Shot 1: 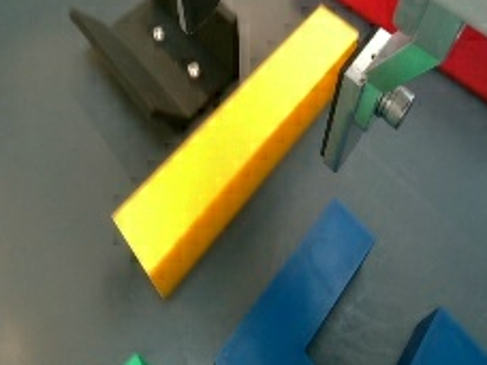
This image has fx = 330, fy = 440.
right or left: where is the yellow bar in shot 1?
left
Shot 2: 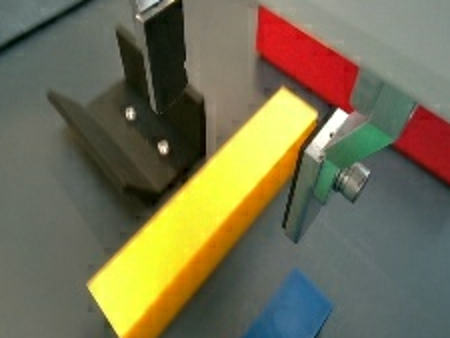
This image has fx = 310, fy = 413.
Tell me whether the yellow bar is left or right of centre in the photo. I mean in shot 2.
left
